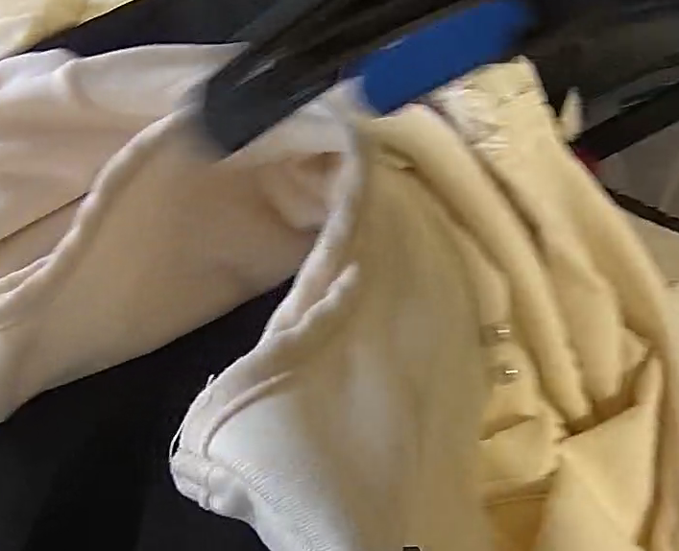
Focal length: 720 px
depth of the cream garment located at <142, 243>
[cm] Just the number. 19.6
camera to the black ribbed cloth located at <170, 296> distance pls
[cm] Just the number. No black ribbed cloth visible
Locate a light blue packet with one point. Not in view
